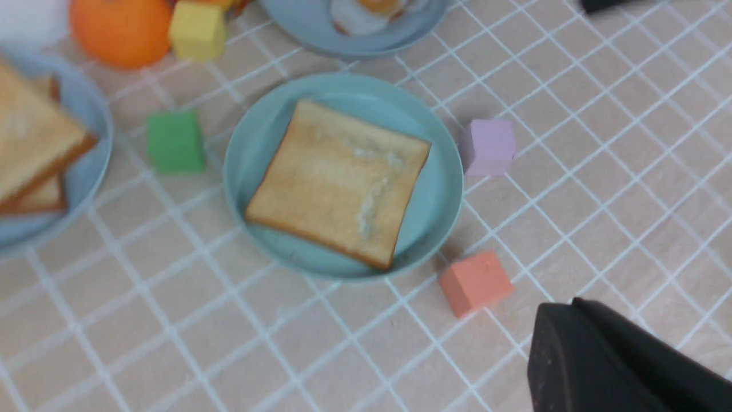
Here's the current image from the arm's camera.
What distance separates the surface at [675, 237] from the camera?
Roughly 0.446 m.
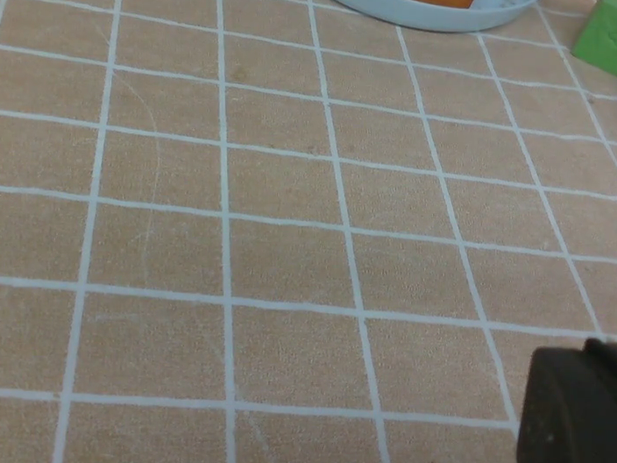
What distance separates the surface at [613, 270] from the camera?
Roughly 0.321 m.
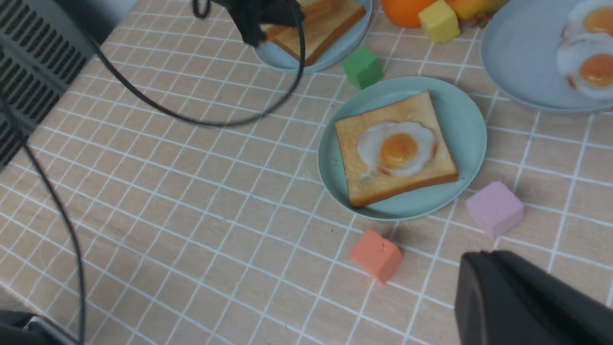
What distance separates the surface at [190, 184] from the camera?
Roughly 0.595 m.
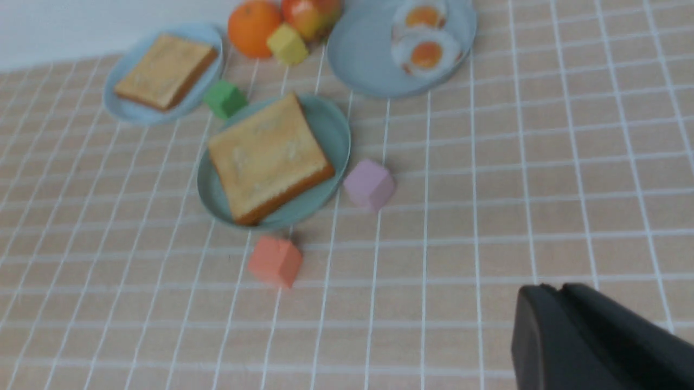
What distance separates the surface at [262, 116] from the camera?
Roughly 0.552 m.
